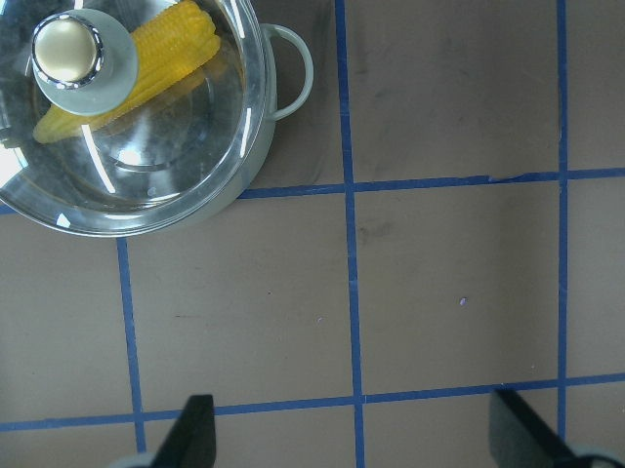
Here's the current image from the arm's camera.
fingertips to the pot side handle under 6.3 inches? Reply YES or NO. NO.
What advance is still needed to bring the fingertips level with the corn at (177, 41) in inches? 9.2 inches.
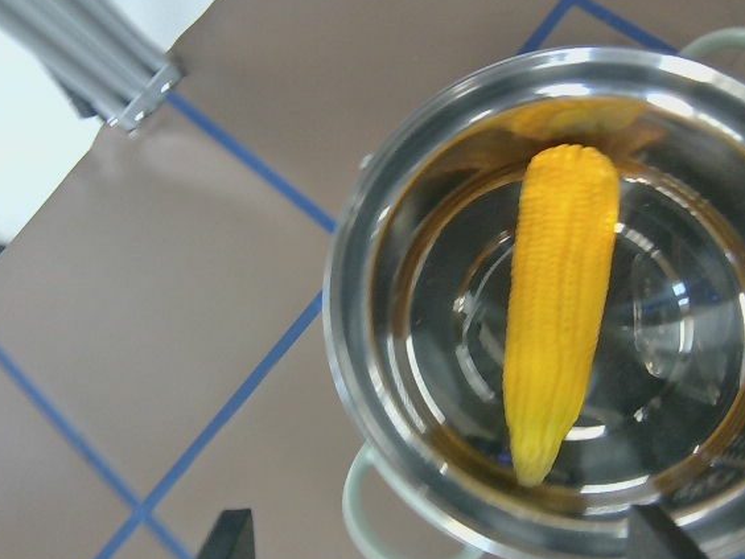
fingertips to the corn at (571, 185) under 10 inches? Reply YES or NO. YES.
